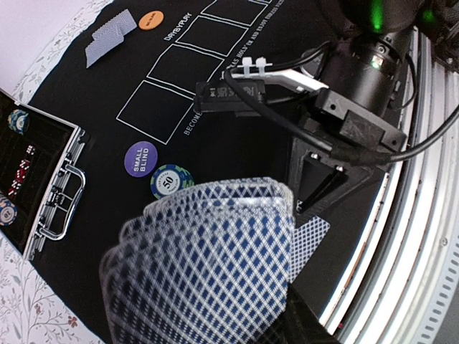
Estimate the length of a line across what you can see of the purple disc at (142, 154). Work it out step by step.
Physical span ≈ 4.6 cm
Opposite edges: (132, 176), (149, 142)
Span in pixels = √((149 - 132)² + (176 - 142)²) = 38 px
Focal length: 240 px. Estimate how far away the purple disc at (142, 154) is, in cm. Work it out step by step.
Depth = focal length × physical span / span in pixels = 240 × 4.6 / 38 = 29.1 cm
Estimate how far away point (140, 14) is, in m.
0.39
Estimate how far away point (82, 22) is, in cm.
42.3
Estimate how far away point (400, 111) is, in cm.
26.5
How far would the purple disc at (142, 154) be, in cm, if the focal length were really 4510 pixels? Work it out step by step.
Depth = focal length × physical span / span in pixels = 4510 × 4.6 / 38 = 545.9 cm
